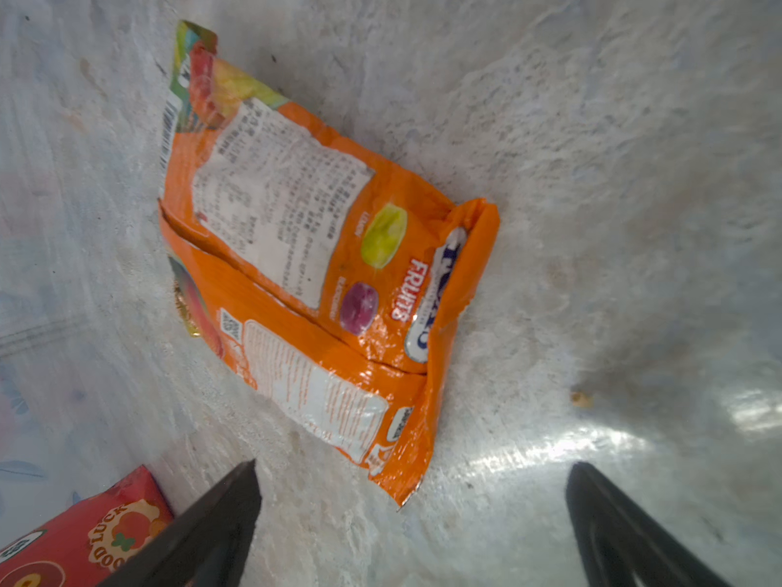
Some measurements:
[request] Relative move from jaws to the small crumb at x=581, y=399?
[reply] right by 5.6 cm, then up by 1.1 cm, then forward by 1.9 cm
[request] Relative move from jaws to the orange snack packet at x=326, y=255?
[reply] left by 2.5 cm, then up by 5.3 cm, then forward by 3.1 cm
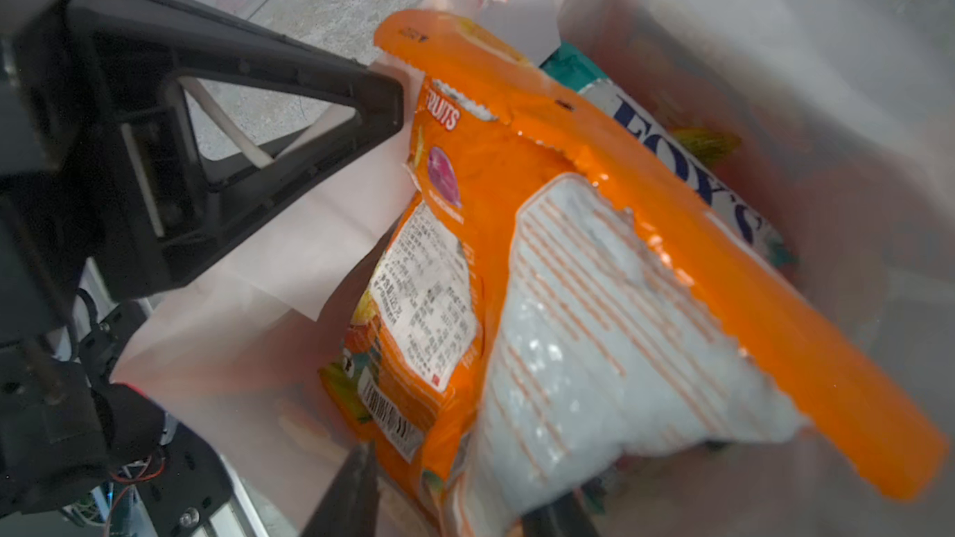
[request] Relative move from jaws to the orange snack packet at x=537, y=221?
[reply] right by 1.7 cm, then up by 4.8 cm, then forward by 1.1 cm
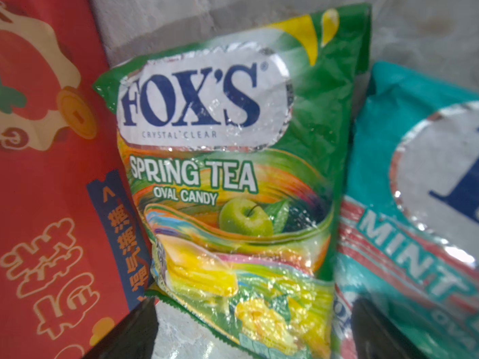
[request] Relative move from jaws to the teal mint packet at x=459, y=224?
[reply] right by 5.3 cm, then up by 5.2 cm, then back by 1.4 cm
